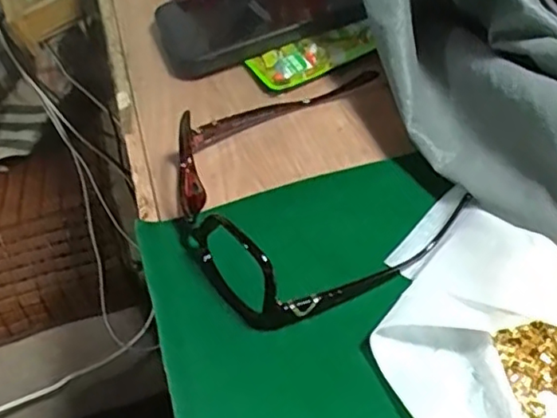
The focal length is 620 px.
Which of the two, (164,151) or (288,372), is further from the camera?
(164,151)

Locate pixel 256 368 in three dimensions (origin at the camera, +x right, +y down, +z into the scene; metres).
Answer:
(-0.011, 0.080, 0.312)

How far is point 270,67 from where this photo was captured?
44.0 cm

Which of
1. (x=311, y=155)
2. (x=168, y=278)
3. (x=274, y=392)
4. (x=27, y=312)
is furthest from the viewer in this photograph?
(x=27, y=312)

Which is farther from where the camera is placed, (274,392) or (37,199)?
(37,199)

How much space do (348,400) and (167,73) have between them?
0.27m

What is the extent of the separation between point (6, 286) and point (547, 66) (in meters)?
0.76

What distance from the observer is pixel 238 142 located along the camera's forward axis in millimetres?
404

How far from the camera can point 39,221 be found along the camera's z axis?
33.72 inches

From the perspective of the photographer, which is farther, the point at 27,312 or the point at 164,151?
the point at 27,312

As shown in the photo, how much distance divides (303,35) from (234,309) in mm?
223

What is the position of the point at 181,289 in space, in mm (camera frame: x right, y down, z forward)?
(-52, 43, 336)

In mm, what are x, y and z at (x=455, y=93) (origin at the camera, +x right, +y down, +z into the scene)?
(106, -69, 365)

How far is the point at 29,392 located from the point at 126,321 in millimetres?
167

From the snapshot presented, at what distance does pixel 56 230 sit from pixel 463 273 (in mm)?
682

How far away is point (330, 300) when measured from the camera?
1.043 feet

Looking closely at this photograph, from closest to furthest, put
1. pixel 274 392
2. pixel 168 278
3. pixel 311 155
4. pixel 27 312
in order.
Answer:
pixel 274 392 < pixel 168 278 < pixel 311 155 < pixel 27 312

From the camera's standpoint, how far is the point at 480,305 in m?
0.30

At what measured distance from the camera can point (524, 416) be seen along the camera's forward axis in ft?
0.91

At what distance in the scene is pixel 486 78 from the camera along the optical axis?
1.113 feet

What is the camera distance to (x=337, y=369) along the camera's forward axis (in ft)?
1.02

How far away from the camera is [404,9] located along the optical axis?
0.37m

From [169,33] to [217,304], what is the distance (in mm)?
253
